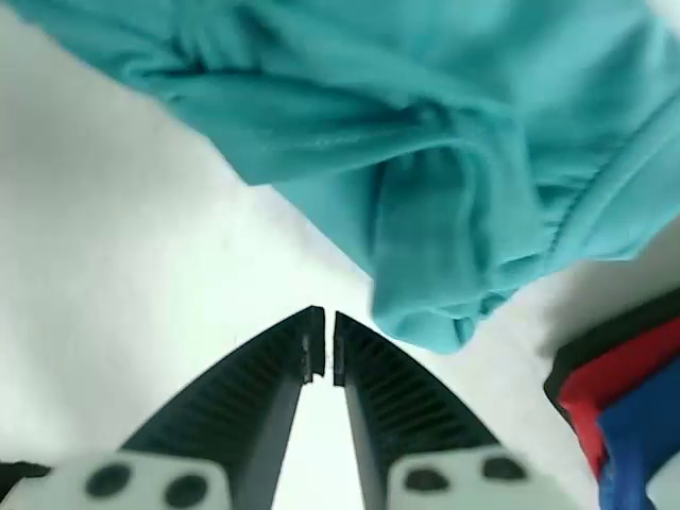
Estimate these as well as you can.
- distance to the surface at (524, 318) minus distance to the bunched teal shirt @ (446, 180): 5 cm
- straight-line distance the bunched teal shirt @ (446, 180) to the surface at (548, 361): 11 cm
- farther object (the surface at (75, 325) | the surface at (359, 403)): the surface at (75, 325)
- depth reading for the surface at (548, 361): 20 cm
